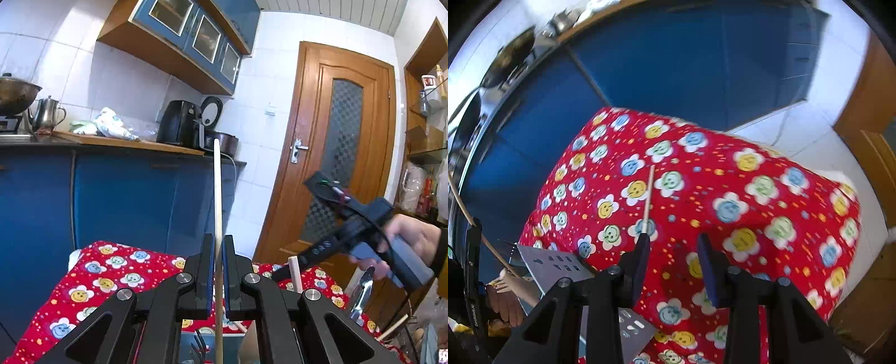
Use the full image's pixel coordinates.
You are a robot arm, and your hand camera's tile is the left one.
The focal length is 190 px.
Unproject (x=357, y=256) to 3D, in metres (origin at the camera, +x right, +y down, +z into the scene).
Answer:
(0.156, 0.084, 0.173)

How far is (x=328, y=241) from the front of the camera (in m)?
0.177

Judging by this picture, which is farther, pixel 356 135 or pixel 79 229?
pixel 356 135

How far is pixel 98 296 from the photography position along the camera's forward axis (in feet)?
0.665

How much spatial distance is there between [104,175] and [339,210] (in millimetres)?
566

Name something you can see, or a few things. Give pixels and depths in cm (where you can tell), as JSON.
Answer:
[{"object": "thin chopstick", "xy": [217, 194]}, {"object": "utensil holder", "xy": [200, 350], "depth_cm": 11.0}]

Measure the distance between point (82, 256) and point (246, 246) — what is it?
4.568 feet

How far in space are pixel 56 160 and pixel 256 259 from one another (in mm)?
1485

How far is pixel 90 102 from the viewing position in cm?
76.1

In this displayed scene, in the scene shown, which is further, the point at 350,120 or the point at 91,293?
the point at 350,120

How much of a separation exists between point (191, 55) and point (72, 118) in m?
0.715

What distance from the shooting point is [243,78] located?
1.468m

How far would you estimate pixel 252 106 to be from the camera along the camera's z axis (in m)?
1.457

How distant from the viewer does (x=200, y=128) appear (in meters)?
1.078

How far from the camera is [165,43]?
2.437 feet

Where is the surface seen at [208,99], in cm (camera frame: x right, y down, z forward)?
(-11.3, -61.0, 133.0)

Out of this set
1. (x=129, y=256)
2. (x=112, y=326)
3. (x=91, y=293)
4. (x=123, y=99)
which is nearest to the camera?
(x=112, y=326)

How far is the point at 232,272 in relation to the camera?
0.082 m
